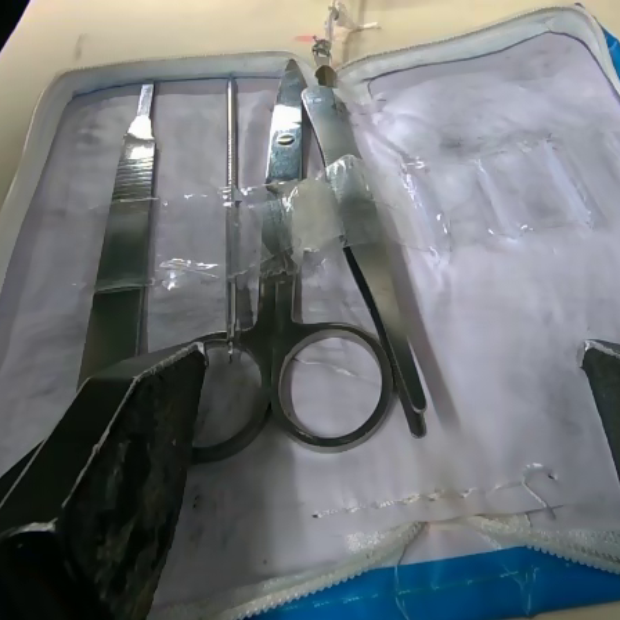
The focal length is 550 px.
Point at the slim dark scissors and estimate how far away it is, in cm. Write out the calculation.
Pixel: (276, 338)
Opposite edges: (240, 333), (392, 379)
Span in pixels = √((392 − 240)² + (379 − 333)²) = 159 px
Real span ≈ 3.1 cm
Depth = focal length × real span / span in pixels = 550 × 3.1 / 159 = 10.7 cm
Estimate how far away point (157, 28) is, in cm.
21.4
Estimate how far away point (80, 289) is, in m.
0.116
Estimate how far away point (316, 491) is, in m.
0.088
